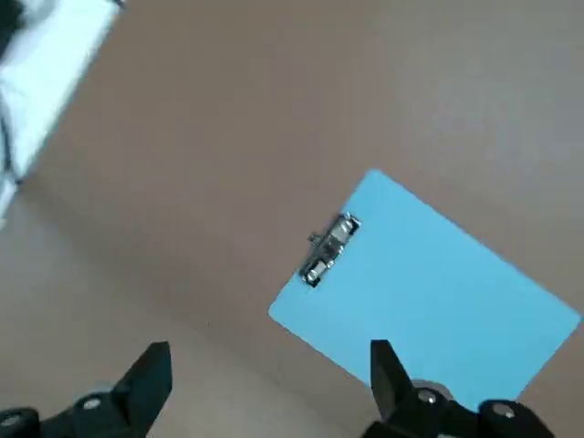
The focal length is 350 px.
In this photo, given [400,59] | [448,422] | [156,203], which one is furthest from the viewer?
[156,203]

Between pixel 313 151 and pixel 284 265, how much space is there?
0.451 feet

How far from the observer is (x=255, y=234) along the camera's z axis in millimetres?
421

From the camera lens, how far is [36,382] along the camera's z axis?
456 millimetres

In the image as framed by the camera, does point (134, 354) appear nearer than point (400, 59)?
No

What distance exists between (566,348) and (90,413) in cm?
48.8

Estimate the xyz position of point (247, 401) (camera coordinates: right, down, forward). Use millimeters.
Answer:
(-57, 226, 438)

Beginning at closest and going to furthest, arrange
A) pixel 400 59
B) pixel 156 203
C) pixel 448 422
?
pixel 448 422, pixel 400 59, pixel 156 203

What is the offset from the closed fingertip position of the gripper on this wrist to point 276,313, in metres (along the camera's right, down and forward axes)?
(-0.012, 0.058, 0.271)

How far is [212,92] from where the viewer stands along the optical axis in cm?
40.9

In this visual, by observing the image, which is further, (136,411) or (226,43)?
(226,43)

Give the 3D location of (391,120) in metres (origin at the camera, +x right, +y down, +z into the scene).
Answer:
(0.110, -0.112, 0.397)

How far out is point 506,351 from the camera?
407 mm

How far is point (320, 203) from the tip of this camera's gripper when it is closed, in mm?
272

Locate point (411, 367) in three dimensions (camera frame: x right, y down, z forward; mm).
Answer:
(142, 176, 421)

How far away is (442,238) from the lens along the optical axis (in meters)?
0.410

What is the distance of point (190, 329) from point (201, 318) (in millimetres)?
21

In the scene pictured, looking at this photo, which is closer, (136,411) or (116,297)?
(136,411)

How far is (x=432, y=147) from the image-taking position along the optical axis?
15.59 inches

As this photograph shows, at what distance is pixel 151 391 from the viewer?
119 mm

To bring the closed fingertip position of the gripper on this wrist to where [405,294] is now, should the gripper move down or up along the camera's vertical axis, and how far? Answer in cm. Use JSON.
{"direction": "down", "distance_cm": 3.3}

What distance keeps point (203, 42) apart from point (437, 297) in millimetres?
402

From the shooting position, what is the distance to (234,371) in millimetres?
436

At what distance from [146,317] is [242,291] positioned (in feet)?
0.414

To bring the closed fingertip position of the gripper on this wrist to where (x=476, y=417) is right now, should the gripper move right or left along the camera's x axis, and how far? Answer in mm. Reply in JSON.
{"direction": "right", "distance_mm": 60}

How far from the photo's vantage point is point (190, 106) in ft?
1.350

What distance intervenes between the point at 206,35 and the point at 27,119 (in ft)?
0.795
